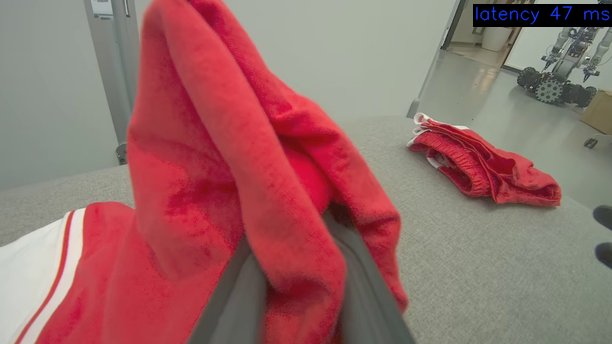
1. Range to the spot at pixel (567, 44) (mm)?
2538 millimetres
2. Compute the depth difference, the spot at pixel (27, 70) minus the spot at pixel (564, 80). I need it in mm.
-2123 millimetres
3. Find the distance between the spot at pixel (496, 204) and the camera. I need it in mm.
340 millimetres
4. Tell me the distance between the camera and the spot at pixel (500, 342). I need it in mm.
195 millimetres
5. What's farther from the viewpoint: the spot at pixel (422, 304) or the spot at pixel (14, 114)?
the spot at pixel (14, 114)
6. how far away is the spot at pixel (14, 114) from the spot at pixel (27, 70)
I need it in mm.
80 millimetres
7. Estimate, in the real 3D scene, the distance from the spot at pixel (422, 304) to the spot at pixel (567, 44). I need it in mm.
3532 millimetres
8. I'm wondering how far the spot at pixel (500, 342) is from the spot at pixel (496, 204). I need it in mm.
190 millimetres
